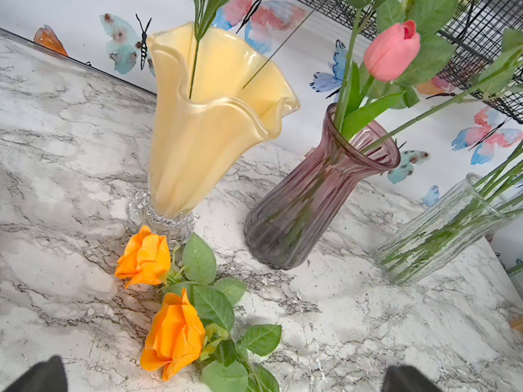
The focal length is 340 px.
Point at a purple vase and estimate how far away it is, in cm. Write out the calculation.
Position in the image: (294, 212)
Edge pixels: (250, 250), (376, 123)
Span in the image = sqrt((376 - 250)^2 + (250 - 123)^2) = 179 px
Actual span ≈ 22.1 cm
Depth = focal length * actual span / span in the image = 340 * 22.1 / 179 = 42.0 cm
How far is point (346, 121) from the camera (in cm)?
35.7
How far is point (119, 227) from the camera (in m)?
0.425
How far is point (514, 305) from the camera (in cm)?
69.3
